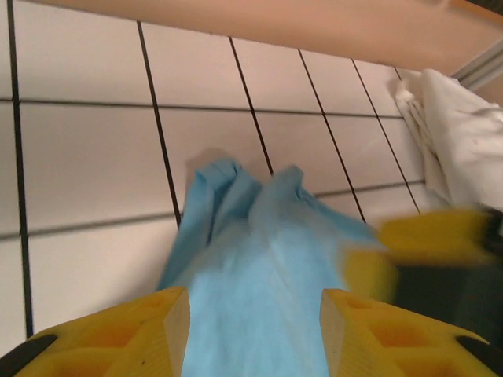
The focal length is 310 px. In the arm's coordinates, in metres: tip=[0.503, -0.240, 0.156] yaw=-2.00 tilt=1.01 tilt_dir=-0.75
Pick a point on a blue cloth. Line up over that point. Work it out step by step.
Blue cloth: pixel (259, 259)
Going straight down, the gripper lands at: (155, 327)
Error right in the image: about 0.055 m
Error up in the image: about 0.043 m
Image right, in the arm's axes = (cos(yaw), sin(yaw)) = (cos(-2.00), sin(-2.00)) = (-0.416, -0.909)
Image up, in the arm's axes = (-sin(yaw), cos(yaw)) = (0.909, -0.416)
Move = error right * image right + error up * image up = 0.055 * (-0.416, -0.909) + 0.043 * (0.909, -0.416) = (0.016, -0.068) m
New position = tip + move = (0.503, -0.240) + (0.016, -0.068) = (0.519, -0.308) m
Distance to move = sqrt(0.016^2 + (-0.068)^2) = 0.070 m
Lined up before the move (within 0.02 m)? 0.070 >= 0.02, so no
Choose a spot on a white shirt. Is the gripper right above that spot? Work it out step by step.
White shirt: pixel (464, 133)
Going straight down, the gripper lands at: (155, 327)
Error right in the image: about 0.339 m
Error up in the image: about 0.233 m
Image right, in the arm's axes = (cos(yaw), sin(yaw)) = (cos(-2.00), sin(-2.00)) = (-0.416, -0.909)
Image up, in the arm's axes = (-sin(yaw), cos(yaw)) = (0.909, -0.416)
Move = error right * image right + error up * image up = 0.339 * (-0.416, -0.909) + 0.233 * (0.909, -0.416) = (0.071, -0.405) m
New position = tip + move = (0.503, -0.240) + (0.071, -0.405) = (0.574, -0.645) m
Distance to move = sqrt(0.071^2 + (-0.405)^2) = 0.411 m
Lined up (within 0.02 m)? 0.411 >= 0.02, so no
